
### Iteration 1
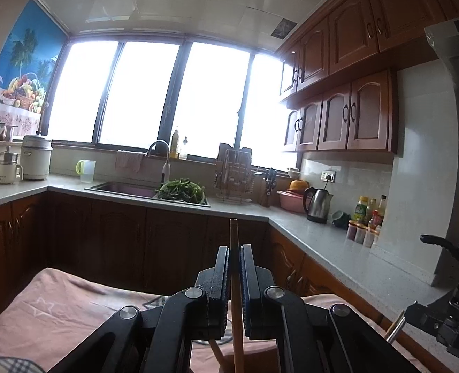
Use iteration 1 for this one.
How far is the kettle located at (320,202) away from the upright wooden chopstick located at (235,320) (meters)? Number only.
1.37

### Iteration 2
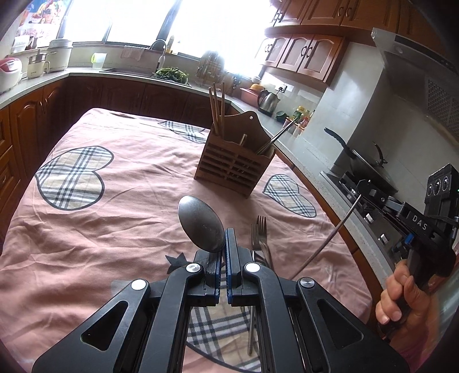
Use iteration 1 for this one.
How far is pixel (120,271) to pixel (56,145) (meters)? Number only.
1.33
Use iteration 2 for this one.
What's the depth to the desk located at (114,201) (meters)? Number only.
0.26
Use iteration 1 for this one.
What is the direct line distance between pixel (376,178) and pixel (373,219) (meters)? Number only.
0.29
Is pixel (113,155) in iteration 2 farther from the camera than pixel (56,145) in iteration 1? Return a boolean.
false
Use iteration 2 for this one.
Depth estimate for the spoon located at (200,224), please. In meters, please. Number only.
0.09
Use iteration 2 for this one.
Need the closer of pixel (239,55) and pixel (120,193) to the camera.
pixel (120,193)
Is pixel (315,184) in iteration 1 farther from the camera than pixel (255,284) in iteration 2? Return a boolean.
true
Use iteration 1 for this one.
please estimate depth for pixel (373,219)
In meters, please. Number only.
0.94
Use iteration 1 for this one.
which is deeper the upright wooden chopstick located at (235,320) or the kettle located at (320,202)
kettle
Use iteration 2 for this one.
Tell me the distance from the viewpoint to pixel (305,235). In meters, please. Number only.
0.39
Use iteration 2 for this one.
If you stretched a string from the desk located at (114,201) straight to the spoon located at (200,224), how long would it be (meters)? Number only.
0.24
